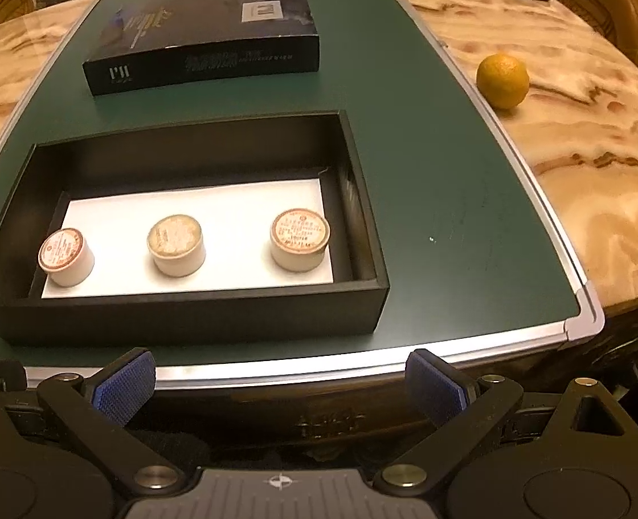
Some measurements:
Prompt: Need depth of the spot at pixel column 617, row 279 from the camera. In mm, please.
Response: 314 mm

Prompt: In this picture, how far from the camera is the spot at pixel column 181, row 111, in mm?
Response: 401 mm

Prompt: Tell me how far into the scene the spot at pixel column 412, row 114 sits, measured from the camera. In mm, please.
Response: 408 mm

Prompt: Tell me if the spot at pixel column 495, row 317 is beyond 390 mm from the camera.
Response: no

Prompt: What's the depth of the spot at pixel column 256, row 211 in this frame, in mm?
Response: 323 mm

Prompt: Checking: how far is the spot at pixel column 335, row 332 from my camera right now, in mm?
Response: 264 mm

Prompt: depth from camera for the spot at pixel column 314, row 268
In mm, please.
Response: 295 mm

